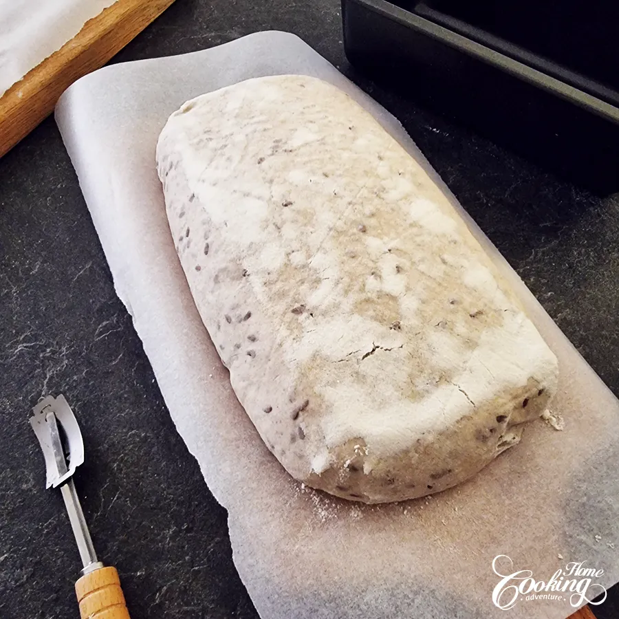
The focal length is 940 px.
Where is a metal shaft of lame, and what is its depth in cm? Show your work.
Pixel: (71, 498)
Endpoints: (48, 413), (89, 565)
Size in the image = sqrt((89 - 48)^2 + (565 - 413)^2) = 157 px
Real size ≈ 7.3 cm
Distance = focal length * real size / size in the image = 940 * 7.3 / 157 = 43.7 cm
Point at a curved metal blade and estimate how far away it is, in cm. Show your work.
Pixel: (52, 439)
Endpoints: (50, 395), (64, 481)
Size in the image = sqrt((64 - 50)^2 + (481 - 395)^2) = 87 px
Real size ≈ 4.2 cm
Distance = focal length * real size / size in the image = 940 * 4.2 / 87 = 45.4 cm
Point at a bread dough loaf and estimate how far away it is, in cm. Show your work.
Pixel: (346, 292)
Endpoints: (205, 96), (473, 474)
Size in the image = sqrt((473 - 205)^2 + (474 - 96)^2) = 463 px
Real size ≈ 20.8 cm
Distance = focal length * real size / size in the image = 940 * 20.8 / 463 = 42.2 cm
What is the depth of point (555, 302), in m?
0.484
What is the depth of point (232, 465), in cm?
42.8
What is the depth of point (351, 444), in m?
0.395
